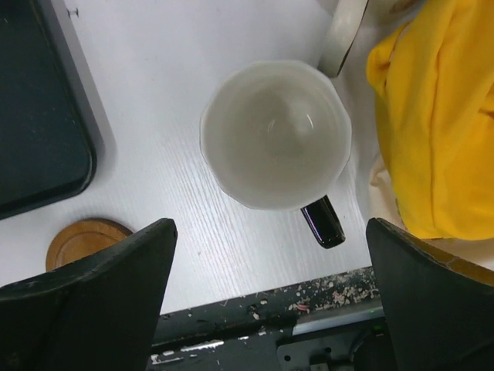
Q: Suppose the gripper slides to the right. Is it moving toward the round cookie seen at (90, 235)? True or false?
A: false
Q: In image coordinates, must the black tray seen at (21, 161) move up or down to reach the round cookie?
A: down
Q: The gripper stays where it is. In which sideways direction in the picture should the black tray seen at (21, 161) be moved to line up with it?
A: right
Q: Would the fingertips stop short of the black tray seen at (21, 161) with the gripper advancing 5.7 centimetres? True or false?
A: true
Q: Hey, if I nudge the gripper 20 centimetres forward, are the fingertips going to end up short of the round cookie? True or false?
A: false
